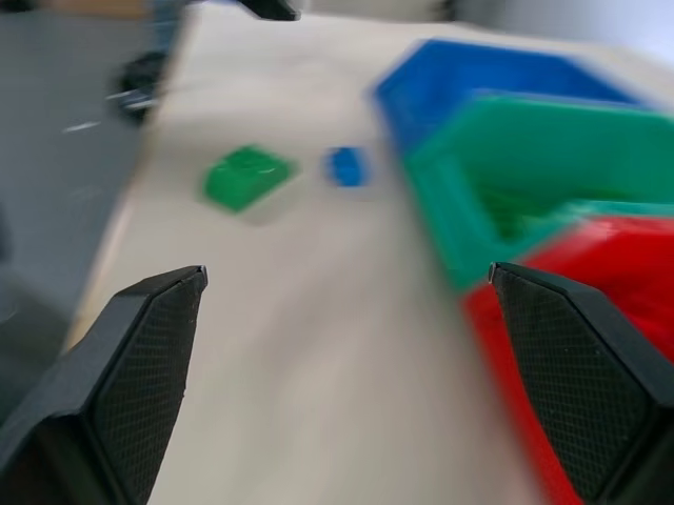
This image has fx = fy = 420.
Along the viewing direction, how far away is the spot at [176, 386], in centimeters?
Roughly 8.1 cm.
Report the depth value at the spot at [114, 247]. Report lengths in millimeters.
227 mm.
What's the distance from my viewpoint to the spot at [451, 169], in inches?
About 9.4 in.
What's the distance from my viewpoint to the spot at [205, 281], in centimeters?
Estimated at 10.1 cm.
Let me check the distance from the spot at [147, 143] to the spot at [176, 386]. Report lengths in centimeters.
Around 27.2 cm.
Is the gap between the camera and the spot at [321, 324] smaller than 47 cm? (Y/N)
Y
